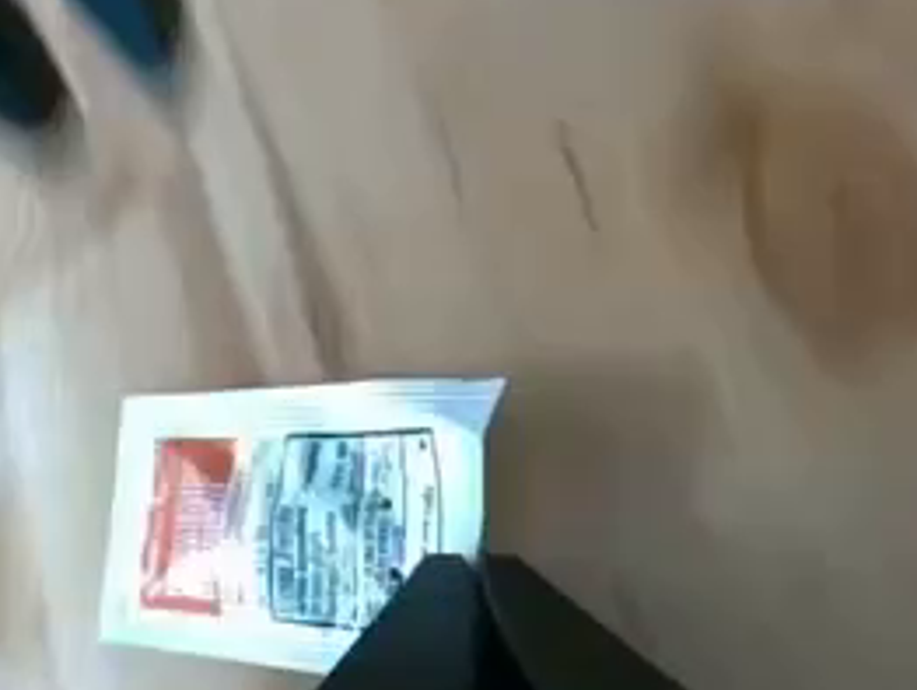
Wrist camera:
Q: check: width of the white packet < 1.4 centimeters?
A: no
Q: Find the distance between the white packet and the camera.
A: roughly 12.9 centimeters
